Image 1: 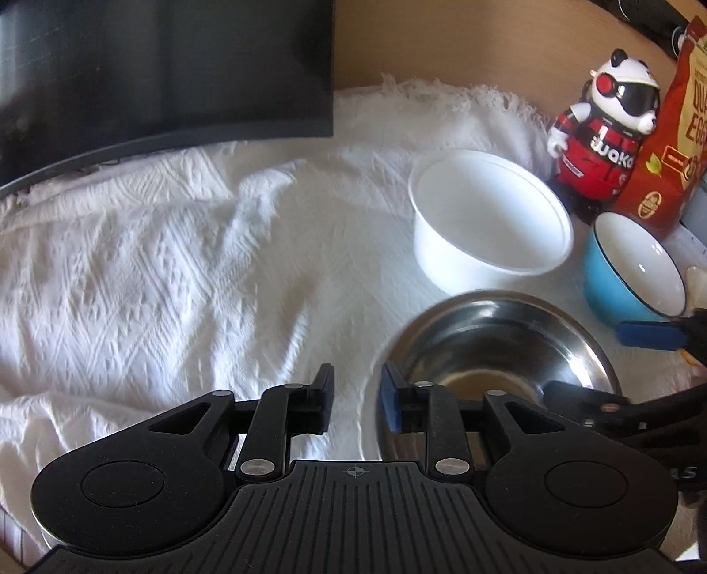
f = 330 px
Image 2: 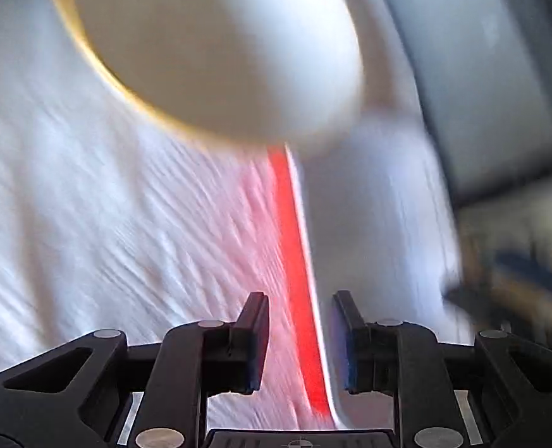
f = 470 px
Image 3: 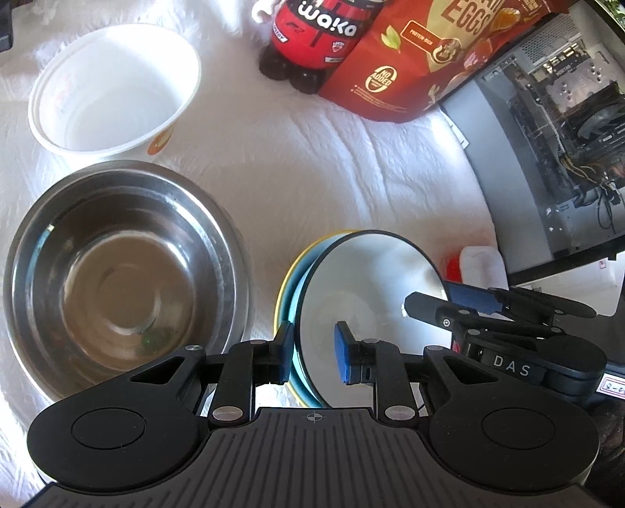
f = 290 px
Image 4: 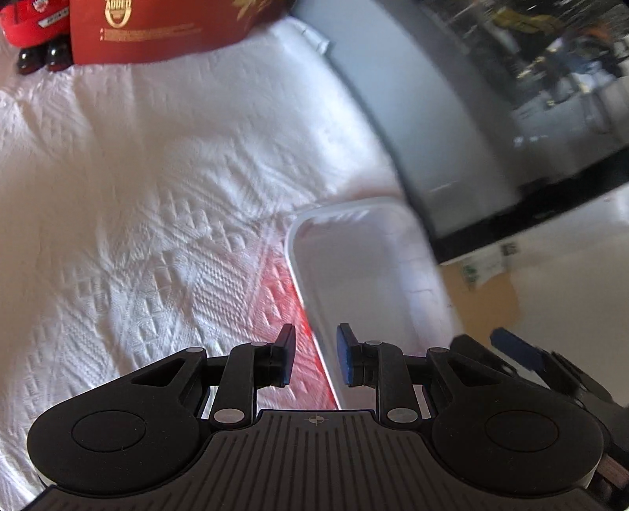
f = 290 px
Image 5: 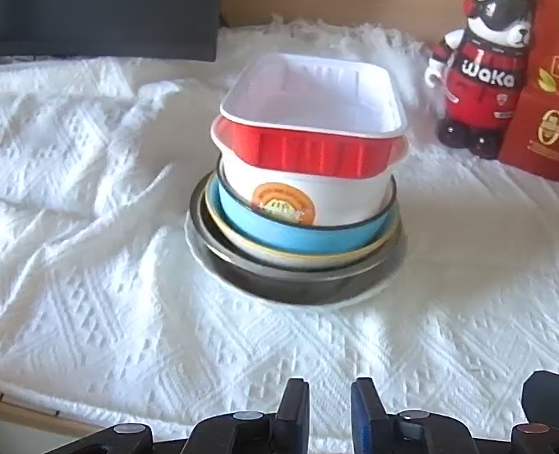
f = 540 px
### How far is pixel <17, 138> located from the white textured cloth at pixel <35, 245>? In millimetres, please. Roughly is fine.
About 167mm

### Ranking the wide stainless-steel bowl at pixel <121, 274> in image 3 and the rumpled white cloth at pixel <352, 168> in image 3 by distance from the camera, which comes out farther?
The rumpled white cloth

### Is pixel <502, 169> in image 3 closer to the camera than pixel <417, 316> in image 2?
Nope

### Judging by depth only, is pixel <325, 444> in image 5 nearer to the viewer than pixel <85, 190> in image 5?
Yep

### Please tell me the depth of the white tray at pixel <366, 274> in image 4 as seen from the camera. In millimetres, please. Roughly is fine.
About 225mm

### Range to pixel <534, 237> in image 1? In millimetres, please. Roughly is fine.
About 261mm

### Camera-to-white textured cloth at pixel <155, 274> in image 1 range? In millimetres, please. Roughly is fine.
About 232mm

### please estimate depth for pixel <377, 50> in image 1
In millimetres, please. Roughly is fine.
About 320mm

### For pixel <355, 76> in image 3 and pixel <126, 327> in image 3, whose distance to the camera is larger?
Pixel <355, 76> in image 3

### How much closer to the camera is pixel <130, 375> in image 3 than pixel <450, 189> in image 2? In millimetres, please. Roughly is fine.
231mm

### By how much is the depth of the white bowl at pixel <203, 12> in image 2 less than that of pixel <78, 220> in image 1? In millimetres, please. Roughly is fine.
40mm

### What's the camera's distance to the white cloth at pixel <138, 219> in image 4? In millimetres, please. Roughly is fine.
About 168mm

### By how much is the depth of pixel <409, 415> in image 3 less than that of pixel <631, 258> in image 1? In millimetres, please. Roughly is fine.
222mm

